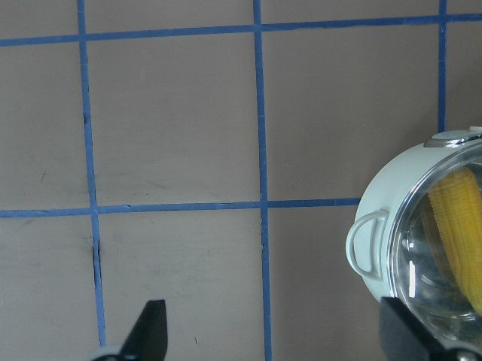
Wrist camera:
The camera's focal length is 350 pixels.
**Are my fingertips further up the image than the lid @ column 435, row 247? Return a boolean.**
False

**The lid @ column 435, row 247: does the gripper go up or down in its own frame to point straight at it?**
down

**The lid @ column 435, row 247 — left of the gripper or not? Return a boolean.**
False

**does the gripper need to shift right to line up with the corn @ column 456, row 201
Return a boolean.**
True

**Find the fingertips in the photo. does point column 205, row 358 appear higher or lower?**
Lower

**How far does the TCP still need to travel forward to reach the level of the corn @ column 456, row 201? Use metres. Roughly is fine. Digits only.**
0.22

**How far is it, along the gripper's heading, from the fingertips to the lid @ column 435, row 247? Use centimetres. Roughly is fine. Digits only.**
27

